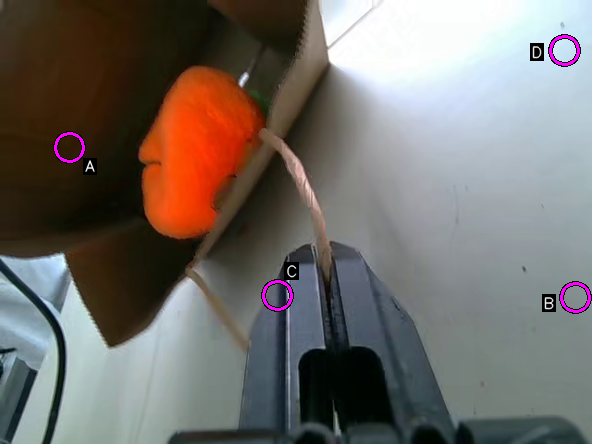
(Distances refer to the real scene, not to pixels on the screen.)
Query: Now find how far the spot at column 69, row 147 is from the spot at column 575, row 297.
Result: 270 millimetres
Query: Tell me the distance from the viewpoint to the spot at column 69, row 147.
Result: 235 millimetres
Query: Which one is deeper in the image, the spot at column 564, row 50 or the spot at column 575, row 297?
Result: the spot at column 564, row 50
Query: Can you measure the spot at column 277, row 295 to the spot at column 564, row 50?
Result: 135 millimetres
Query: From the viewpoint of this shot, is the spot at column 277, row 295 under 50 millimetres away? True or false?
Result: false
